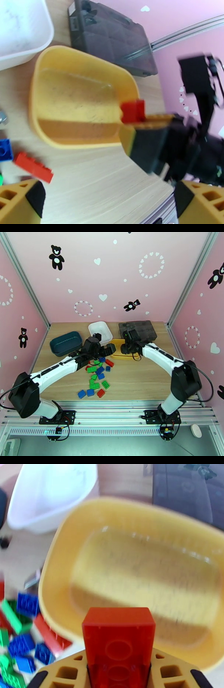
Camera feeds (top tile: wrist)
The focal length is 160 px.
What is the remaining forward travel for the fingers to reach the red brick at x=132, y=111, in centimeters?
12.6 cm
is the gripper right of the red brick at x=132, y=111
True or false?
False
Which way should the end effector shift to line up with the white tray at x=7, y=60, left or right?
Left
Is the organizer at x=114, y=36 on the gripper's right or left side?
Right
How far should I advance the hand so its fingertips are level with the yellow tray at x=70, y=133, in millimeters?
179 mm
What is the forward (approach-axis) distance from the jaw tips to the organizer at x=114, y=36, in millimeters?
345 mm
